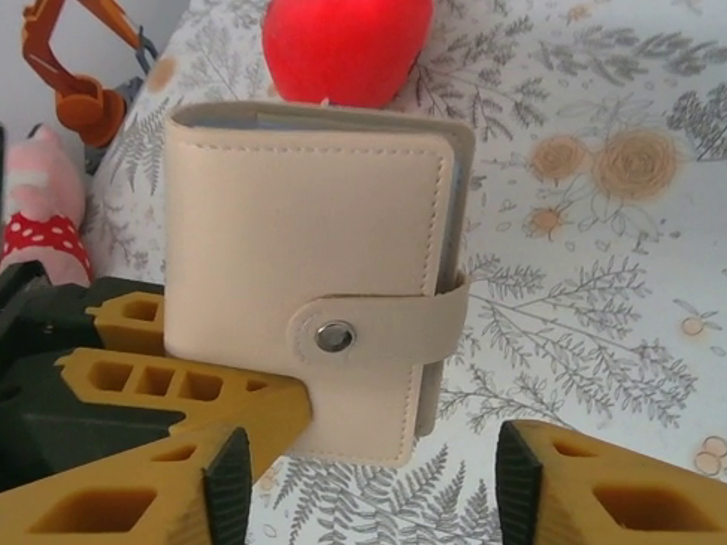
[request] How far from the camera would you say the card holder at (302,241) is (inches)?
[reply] 5.5 inches
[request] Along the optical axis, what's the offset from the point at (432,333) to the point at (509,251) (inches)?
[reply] 6.7 inches
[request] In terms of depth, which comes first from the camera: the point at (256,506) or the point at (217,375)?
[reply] the point at (217,375)
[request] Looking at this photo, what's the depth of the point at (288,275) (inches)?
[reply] 5.7 inches
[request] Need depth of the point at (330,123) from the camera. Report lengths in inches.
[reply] 5.9 inches
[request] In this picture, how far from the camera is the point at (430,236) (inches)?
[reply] 5.5 inches
